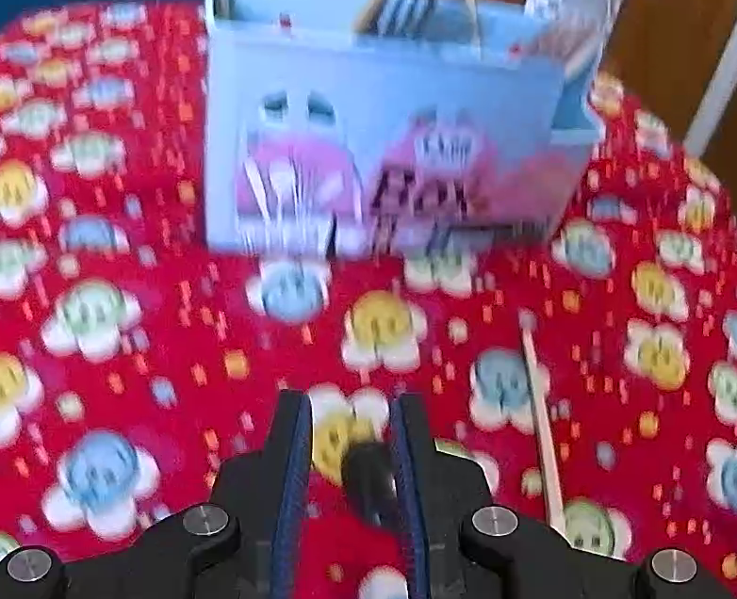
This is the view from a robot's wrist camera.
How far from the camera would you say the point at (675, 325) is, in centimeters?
Looks like 27.5 cm.
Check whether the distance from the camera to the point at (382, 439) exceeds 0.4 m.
No.
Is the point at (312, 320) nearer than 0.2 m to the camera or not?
No.
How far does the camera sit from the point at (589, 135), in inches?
Around 10.2 in.
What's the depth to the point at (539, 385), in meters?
Estimated at 0.234 m.
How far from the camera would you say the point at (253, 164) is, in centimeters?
Maybe 22.9 cm.
